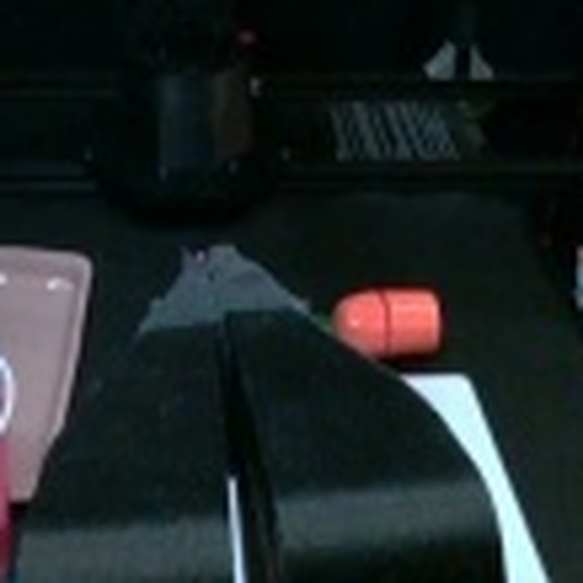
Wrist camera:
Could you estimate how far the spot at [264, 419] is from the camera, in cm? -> ~10 cm
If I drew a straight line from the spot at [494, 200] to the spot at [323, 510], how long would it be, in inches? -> ~27 in
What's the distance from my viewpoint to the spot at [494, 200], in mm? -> ~740 mm
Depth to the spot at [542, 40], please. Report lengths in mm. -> ~835 mm
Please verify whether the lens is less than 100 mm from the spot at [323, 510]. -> yes
